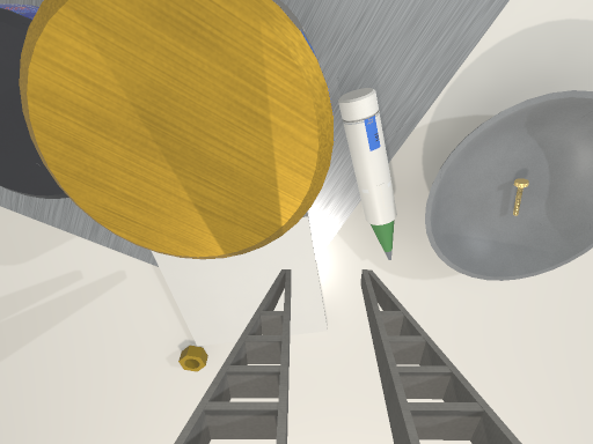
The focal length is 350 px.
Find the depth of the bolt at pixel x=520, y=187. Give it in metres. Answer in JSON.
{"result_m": 0.202}
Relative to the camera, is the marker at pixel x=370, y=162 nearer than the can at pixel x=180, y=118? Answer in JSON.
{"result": false}
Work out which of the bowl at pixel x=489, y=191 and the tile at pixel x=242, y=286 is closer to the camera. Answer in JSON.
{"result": "bowl"}
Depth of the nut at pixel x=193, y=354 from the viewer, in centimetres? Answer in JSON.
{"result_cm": 28.0}
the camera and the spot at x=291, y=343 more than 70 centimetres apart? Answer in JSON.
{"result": false}
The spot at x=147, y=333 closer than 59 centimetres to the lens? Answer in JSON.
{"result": true}
